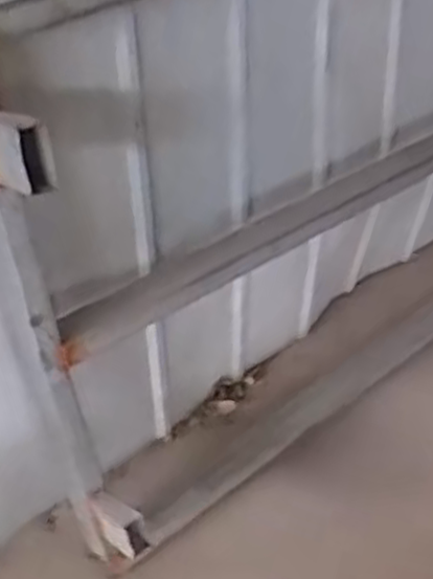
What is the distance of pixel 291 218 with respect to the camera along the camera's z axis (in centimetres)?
156.7

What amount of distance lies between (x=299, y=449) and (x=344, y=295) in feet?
2.343

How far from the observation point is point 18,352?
122.6 centimetres

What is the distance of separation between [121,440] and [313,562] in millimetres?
686

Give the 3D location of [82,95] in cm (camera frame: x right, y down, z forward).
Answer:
(-19.1, -27.1, 118.2)

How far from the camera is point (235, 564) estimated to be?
4.204 ft

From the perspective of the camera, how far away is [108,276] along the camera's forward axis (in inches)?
54.49

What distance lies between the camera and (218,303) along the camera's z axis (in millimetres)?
1638

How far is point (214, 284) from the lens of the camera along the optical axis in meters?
1.341

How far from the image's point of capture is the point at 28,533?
1447 mm

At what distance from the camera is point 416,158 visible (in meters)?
1.755

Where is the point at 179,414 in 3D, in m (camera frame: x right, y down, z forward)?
(-0.079, 0.270, 1.676)

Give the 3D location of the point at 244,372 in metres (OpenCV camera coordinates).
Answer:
(0.065, 0.196, 1.825)

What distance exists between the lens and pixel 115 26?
114.7 centimetres

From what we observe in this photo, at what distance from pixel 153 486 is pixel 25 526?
254mm

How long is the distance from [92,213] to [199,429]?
576mm
